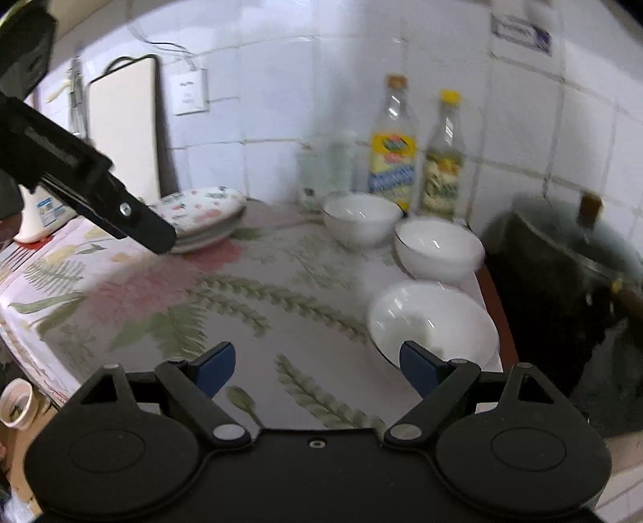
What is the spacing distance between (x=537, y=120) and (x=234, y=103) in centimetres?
57.7

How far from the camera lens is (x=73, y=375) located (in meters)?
0.250

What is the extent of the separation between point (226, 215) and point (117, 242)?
267mm

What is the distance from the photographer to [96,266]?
434 millimetres

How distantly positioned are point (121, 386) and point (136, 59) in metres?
0.742

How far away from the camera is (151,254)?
459mm

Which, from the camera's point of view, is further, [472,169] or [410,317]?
[472,169]

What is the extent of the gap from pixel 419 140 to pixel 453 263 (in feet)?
0.891

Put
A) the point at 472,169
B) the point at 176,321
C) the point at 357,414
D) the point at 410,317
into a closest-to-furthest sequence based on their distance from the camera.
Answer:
the point at 357,414, the point at 410,317, the point at 176,321, the point at 472,169

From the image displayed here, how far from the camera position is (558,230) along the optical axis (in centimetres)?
39.1

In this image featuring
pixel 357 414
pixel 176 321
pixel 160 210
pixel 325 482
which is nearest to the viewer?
pixel 325 482

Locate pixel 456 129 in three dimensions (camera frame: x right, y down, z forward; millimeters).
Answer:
(229, -245, 411)

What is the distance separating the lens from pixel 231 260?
1.430 ft

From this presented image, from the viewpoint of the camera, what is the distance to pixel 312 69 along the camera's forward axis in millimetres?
438

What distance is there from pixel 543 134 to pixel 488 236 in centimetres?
23.9

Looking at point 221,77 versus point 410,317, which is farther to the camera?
point 221,77

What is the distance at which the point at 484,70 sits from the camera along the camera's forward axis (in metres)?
0.357

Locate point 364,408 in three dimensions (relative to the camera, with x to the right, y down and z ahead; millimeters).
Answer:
(42, 114, 244)

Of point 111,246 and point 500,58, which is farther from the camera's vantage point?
point 111,246

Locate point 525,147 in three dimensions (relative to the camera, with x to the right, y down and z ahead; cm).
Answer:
(37.9, -23.8, 41.1)

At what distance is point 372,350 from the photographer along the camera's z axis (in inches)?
11.78

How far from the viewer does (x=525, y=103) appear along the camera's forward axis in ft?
1.194

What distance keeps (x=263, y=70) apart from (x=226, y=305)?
0.431 m
